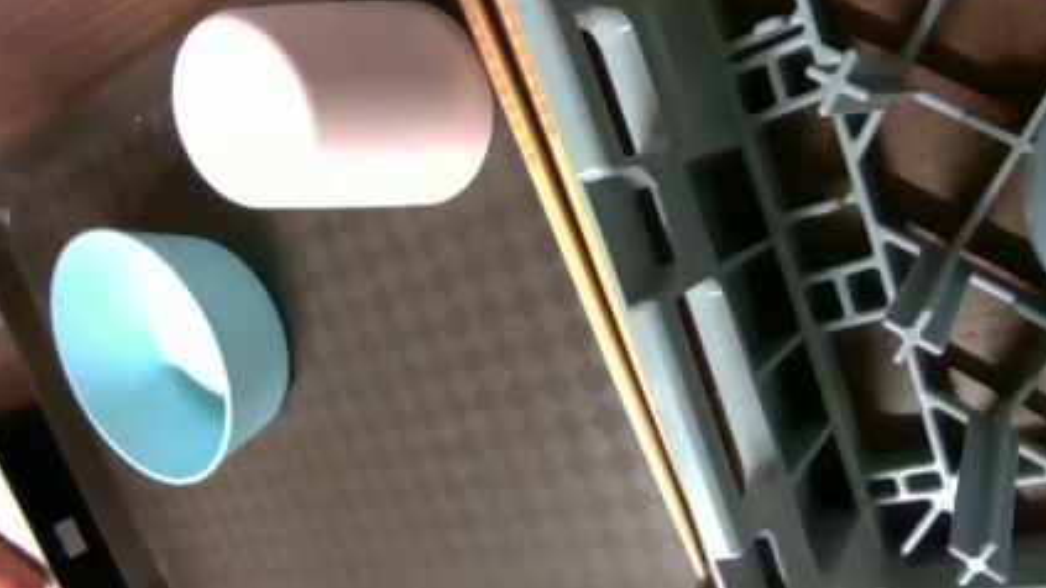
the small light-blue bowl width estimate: 0.114 m.
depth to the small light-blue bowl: 0.409 m.
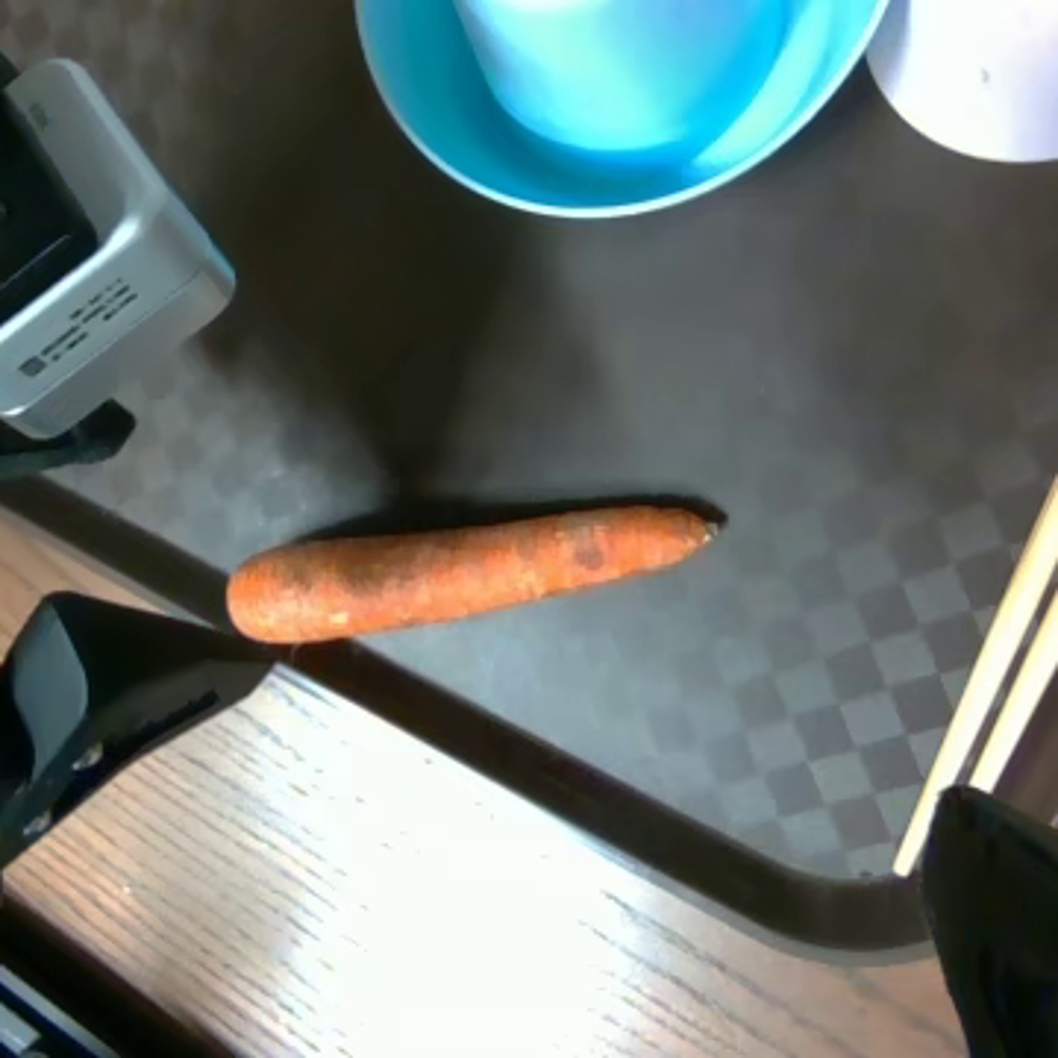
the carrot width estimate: 0.022 m.
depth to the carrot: 0.259 m.
